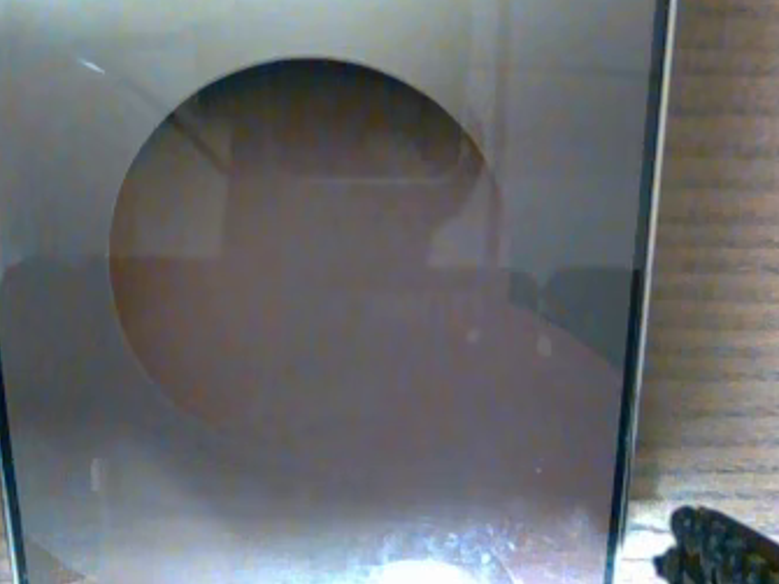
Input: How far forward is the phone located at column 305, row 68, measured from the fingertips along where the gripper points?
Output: 1.4 cm
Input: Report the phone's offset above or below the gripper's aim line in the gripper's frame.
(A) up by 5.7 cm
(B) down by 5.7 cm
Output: A
